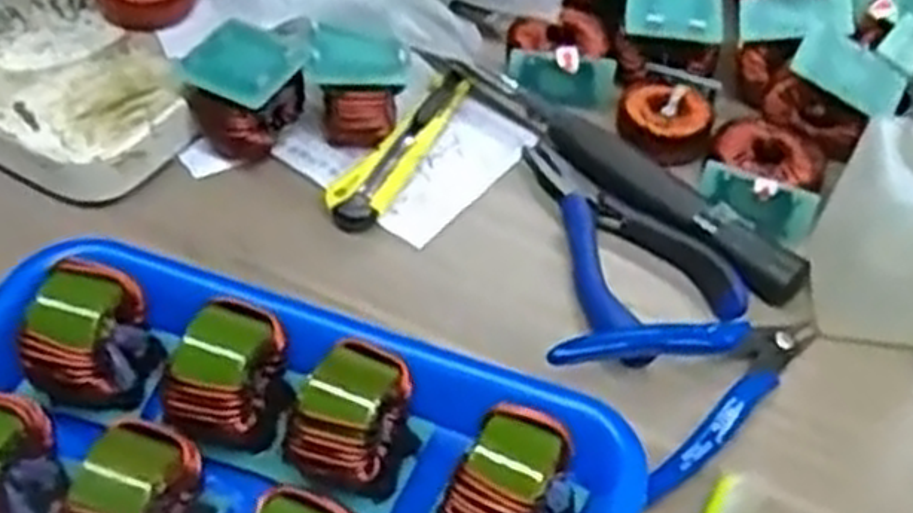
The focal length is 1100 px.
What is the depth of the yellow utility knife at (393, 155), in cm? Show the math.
Opposite edges: (471, 84), (334, 222)
Physical size parallel to the image plane: about 8.9 cm
Size in pixels = sqrt((471 - 334)^2 + (222 - 84)^2) = 194 px
Distance from the camera = focal length * physical size / size in pixels = 1100 * 8.9 / 194 = 50.5 cm
